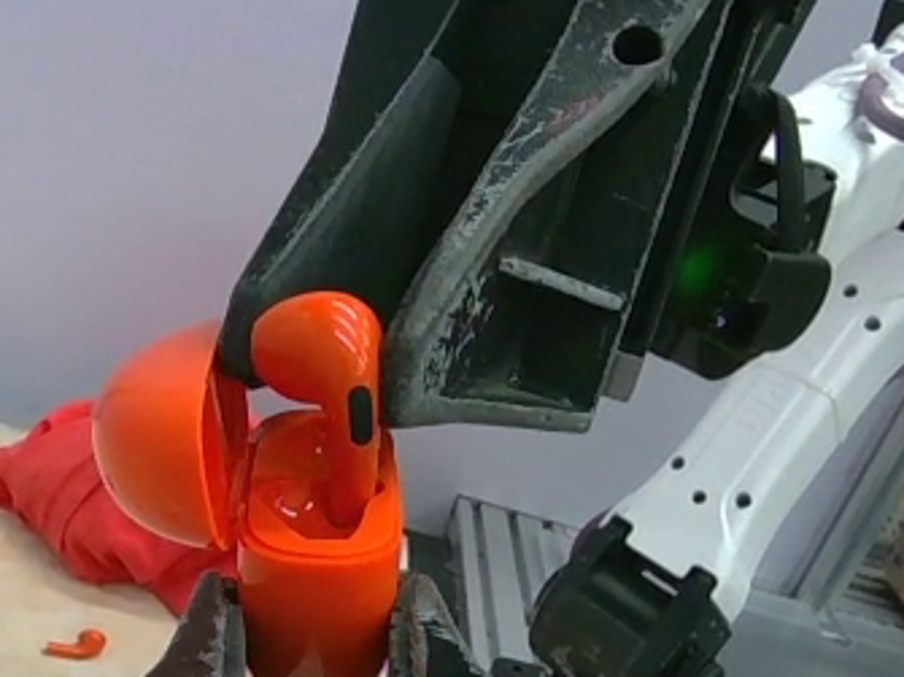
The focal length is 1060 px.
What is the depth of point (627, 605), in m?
0.485
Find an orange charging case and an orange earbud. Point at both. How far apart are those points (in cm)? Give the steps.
Orange charging case: at (184, 465), depth ≈ 12.0 cm
Orange earbud: at (317, 341), depth ≈ 12.6 cm
Gap in the image plane ≈ 2.1 cm
Depth gap = 12.6 - 12.0 = 0.6 cm
Straight-line distance = sqrt(gap in the image plane^2 + depth gap^2) = sqrt(2.1^2 + 0.6^2) = 2.2 cm
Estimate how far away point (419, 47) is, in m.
0.167
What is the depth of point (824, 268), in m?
0.315
